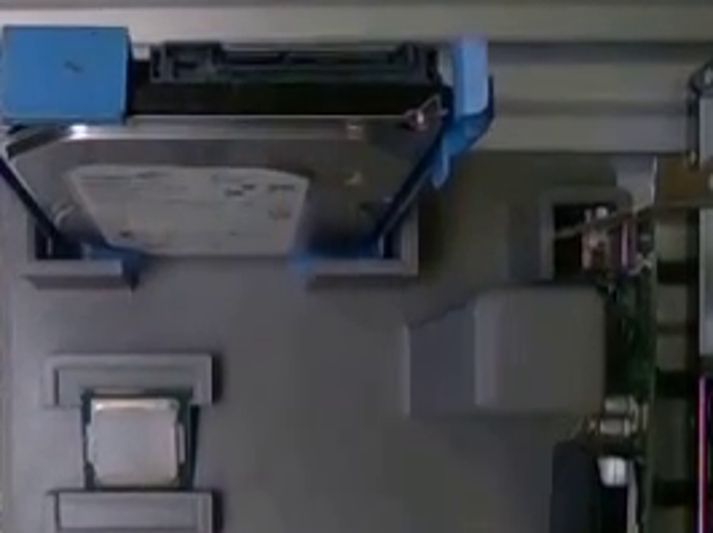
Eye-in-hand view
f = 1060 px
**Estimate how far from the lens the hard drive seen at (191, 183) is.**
265 mm

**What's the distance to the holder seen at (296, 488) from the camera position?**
364 mm

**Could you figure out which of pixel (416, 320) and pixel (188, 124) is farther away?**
pixel (416, 320)

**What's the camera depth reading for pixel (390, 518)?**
367 mm

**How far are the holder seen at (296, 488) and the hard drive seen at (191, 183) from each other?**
141 mm

